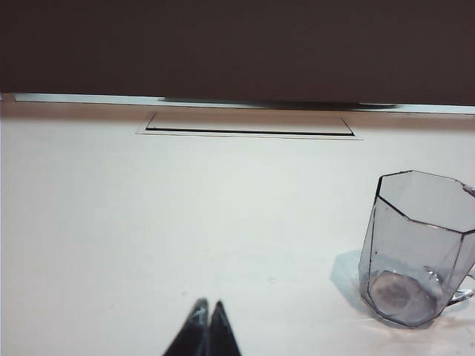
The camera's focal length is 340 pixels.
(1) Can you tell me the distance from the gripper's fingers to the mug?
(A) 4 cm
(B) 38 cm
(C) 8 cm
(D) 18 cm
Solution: D
